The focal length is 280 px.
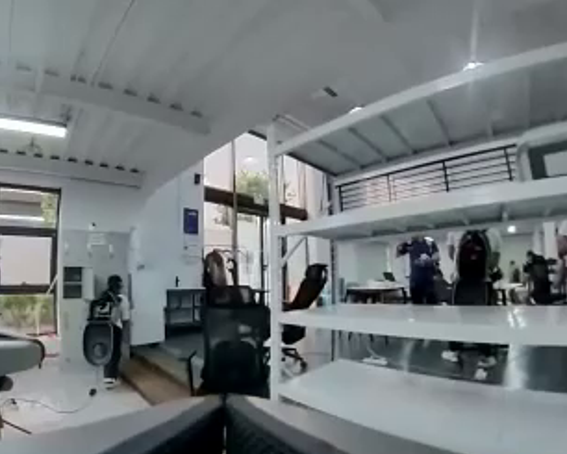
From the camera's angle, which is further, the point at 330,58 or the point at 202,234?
the point at 202,234

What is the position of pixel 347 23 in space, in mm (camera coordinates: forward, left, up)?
(1745, -477, 1378)

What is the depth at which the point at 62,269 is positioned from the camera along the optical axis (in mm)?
2690

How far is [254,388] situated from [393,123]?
1.765 m

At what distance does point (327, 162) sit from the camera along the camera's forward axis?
165.1 centimetres

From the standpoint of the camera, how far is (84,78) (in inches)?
72.64

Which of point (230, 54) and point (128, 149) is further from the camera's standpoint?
point (128, 149)

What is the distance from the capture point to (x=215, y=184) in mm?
5253

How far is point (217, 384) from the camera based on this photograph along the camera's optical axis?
171.1 cm

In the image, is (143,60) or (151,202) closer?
(143,60)

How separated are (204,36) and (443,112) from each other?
1.591m

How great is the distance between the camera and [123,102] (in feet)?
6.983

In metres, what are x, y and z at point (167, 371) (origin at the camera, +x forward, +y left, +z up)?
(2.530, 1.186, -1.529)

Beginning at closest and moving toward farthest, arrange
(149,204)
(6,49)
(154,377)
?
(6,49) → (154,377) → (149,204)

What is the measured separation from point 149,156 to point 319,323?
10.900 feet

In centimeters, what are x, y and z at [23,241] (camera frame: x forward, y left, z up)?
(280.0, 350.5, -10.5)

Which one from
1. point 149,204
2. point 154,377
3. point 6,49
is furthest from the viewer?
point 149,204

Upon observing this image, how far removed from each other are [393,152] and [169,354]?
3.201m

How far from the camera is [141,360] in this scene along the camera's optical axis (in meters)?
2.911

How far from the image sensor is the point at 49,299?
9.575 feet

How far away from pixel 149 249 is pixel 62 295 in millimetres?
1510

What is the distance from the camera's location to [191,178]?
4753 mm

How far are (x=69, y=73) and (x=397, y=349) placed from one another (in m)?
4.346
